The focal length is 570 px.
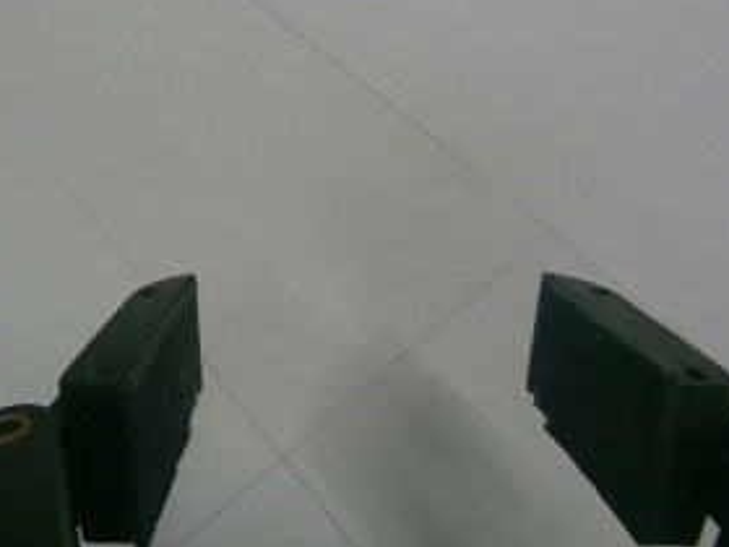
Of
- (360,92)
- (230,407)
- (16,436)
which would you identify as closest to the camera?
(16,436)

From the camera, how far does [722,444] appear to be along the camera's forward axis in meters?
0.069

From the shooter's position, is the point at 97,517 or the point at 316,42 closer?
the point at 97,517

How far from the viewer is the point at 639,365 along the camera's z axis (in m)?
0.073

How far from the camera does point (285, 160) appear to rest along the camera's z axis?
6.63 inches

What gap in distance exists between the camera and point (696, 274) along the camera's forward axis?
0.155m

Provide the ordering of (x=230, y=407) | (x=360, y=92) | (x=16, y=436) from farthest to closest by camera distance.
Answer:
(x=360, y=92) → (x=230, y=407) → (x=16, y=436)

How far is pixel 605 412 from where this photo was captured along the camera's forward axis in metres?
0.080

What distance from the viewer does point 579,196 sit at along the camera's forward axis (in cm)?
16.7

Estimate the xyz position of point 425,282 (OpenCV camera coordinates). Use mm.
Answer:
(16, 2, 152)

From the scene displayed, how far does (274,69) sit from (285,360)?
10.1cm

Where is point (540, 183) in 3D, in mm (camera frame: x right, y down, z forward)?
(50, -26, 168)

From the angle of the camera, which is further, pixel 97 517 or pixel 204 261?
pixel 204 261

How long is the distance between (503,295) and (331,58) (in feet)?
0.322

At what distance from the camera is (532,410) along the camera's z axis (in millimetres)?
137

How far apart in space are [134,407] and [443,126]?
0.137 meters

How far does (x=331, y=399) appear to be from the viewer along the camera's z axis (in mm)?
135

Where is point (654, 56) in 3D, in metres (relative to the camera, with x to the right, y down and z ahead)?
(0.095, -0.071, 0.195)

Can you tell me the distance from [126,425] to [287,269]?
89 millimetres

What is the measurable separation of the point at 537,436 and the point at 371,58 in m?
0.128

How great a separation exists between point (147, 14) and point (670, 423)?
20.3 centimetres

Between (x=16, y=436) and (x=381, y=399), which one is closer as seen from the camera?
(x=16, y=436)

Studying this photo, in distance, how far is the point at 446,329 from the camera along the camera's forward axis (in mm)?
146
